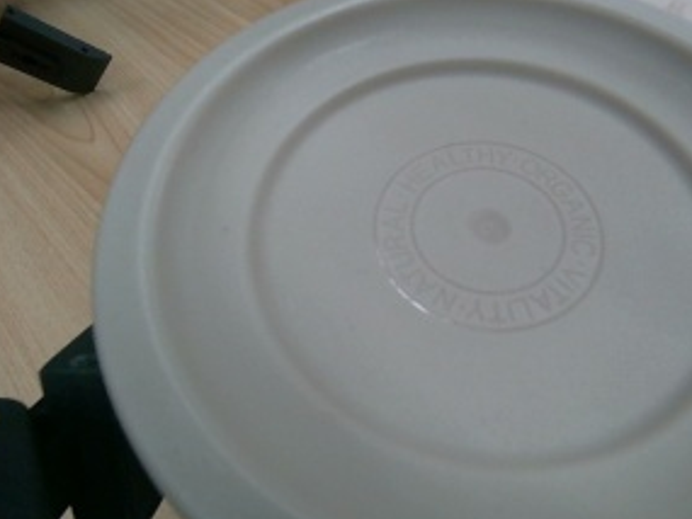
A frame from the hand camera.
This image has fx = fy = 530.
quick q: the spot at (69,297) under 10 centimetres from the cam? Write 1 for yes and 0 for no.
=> 0
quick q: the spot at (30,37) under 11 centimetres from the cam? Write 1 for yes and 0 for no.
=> 0
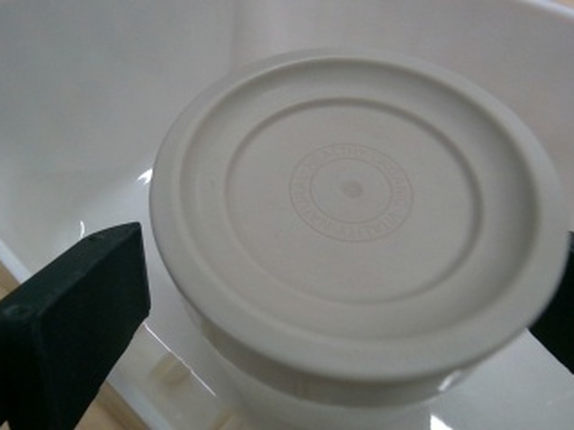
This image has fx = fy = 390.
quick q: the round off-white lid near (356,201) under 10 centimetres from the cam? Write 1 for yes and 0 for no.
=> 1
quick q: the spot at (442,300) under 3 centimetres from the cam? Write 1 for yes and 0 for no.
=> 0
